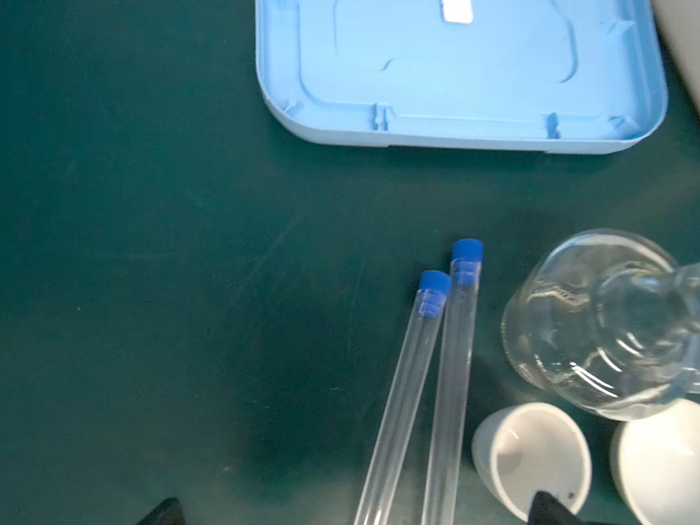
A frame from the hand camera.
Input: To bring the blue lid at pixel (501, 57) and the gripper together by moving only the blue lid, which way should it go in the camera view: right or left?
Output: Left.
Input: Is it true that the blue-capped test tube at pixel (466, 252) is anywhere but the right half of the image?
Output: No.
